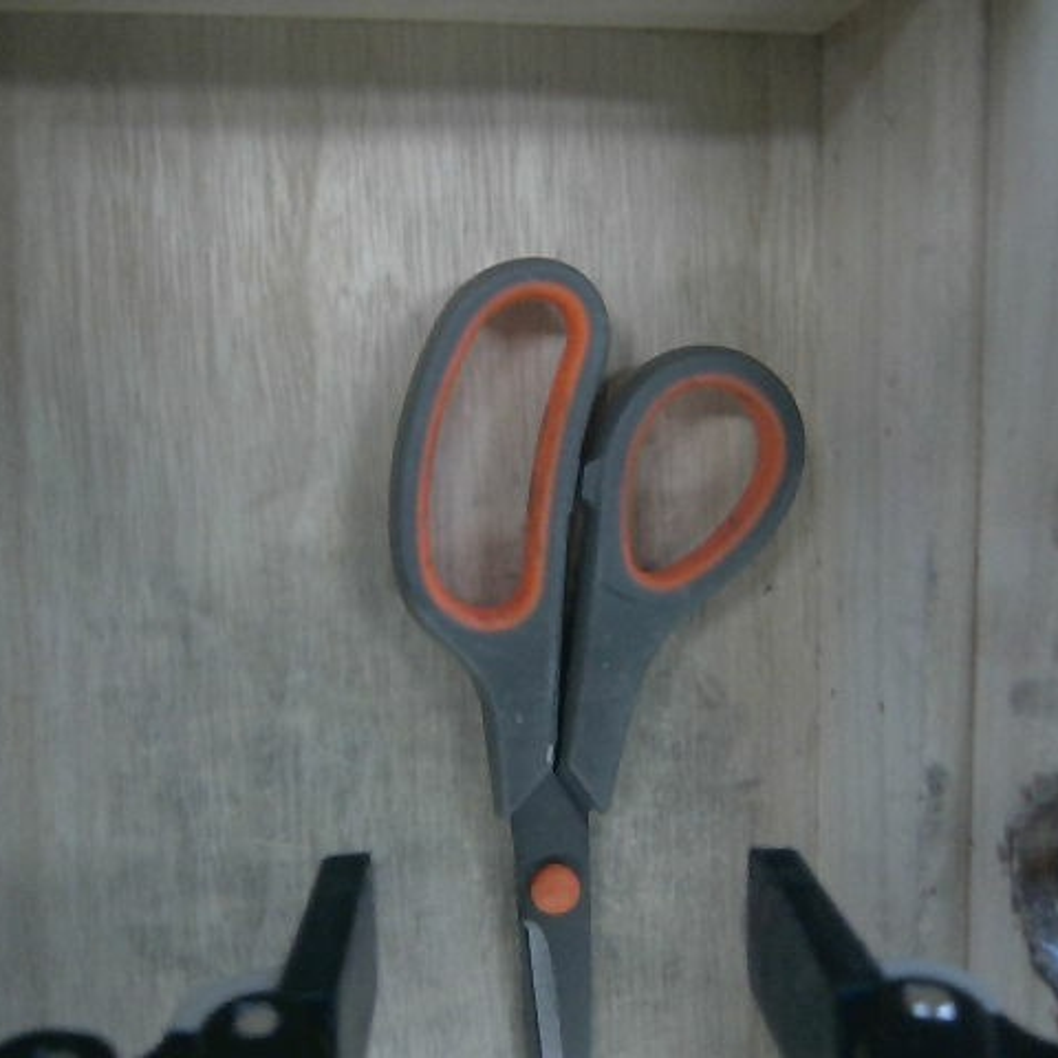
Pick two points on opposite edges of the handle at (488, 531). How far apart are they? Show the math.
True size ≈ 3.2 cm
Edges: (392, 519), (564, 542)
Apparent size = √((564 - 392)² + (542 - 519)²) = 174 px
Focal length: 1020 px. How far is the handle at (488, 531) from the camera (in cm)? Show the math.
Depth = focal length · true size / apparent size = 1020 · 3.2 / 174 = 18.8 cm
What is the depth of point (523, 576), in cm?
19.4
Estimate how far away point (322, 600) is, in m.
0.194
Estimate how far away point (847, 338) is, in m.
0.202
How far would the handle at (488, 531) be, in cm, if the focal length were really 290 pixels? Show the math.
Depth = focal length · true size / apparent size = 290 · 3.2 / 174 = 5.3 cm
